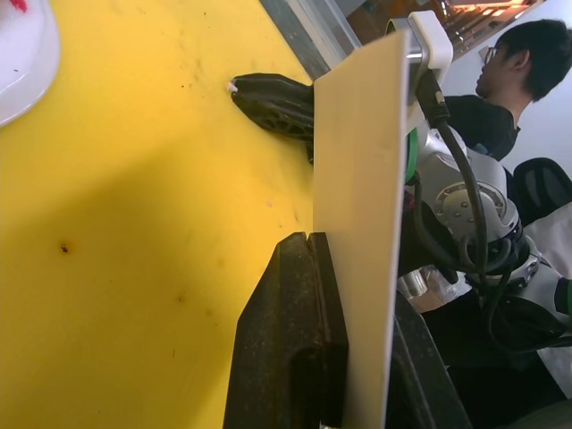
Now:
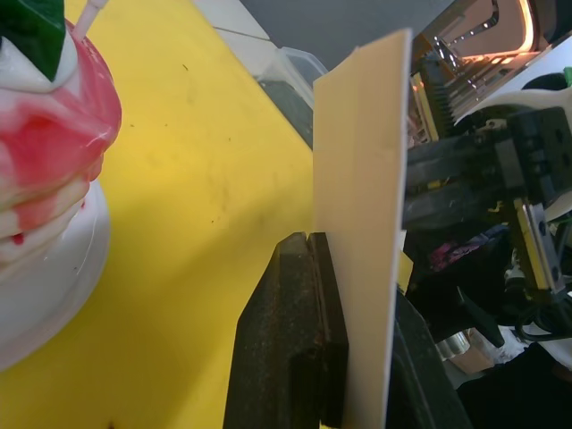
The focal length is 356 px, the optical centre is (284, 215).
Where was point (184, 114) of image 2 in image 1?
out of view
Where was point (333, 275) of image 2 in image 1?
on the gripper
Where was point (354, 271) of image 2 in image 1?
on the gripper
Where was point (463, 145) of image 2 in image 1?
moved
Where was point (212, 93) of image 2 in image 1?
out of view
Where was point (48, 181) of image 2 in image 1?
out of view
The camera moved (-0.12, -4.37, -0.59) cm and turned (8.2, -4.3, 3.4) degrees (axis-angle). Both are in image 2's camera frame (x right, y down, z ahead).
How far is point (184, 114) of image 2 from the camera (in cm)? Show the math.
Match in image 1: out of view, so can't triangulate
Depth by eye ≈ 25.4 cm
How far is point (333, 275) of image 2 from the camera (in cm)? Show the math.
Match in image 1: it moves with the camera, so can't triangulate
Depth by eye ≈ 6.9 cm
